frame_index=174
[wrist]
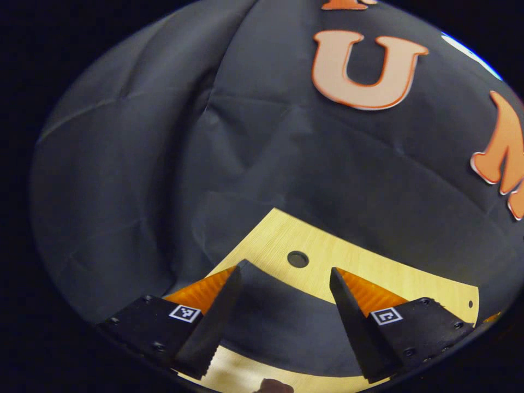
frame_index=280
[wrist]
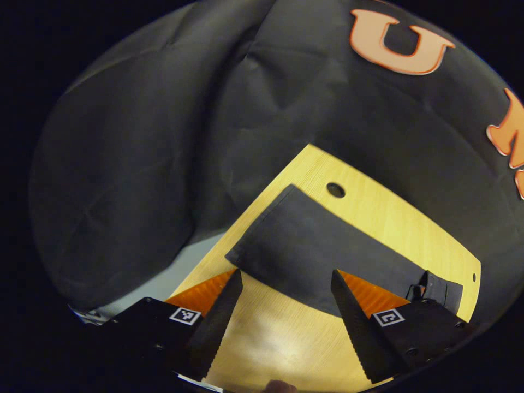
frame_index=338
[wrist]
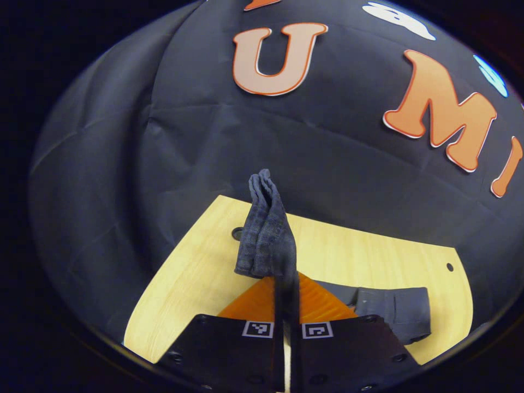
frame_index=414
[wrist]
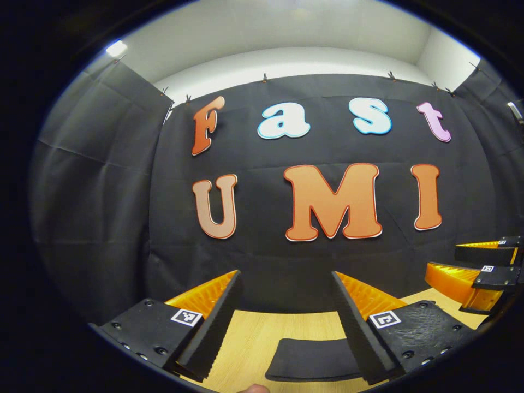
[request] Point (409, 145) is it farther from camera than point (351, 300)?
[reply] yes
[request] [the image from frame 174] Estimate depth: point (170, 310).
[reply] It's about 6.9cm away.
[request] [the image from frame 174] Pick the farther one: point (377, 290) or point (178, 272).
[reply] That's point (178, 272).
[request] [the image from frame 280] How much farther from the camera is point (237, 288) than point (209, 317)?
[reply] I'd say 6.9cm.
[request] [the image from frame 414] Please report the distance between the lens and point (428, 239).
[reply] Roughly 34.7cm from the viewpoint.
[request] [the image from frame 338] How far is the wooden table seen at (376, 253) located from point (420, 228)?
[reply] Estimated: 26.8cm.
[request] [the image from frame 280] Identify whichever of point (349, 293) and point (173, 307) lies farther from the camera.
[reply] That's point (349, 293).
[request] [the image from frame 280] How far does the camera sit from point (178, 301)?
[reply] The depth is 8.6cm.
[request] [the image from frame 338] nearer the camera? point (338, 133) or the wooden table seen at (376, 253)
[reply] The closer one is point (338, 133).
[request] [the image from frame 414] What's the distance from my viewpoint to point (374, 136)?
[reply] Roughly 44.7cm from the viewpoint.
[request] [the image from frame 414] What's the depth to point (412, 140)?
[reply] Somewhere near 38.2cm.
